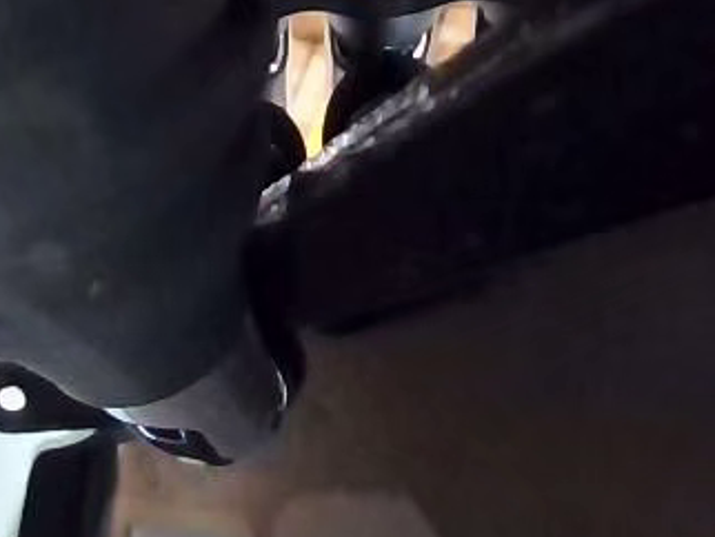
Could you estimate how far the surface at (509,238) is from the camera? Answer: 7.9 centimeters
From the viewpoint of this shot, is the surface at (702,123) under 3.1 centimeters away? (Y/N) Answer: N
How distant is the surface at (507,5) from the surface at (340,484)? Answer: 8.3 centimeters
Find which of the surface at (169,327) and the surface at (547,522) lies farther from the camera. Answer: the surface at (547,522)
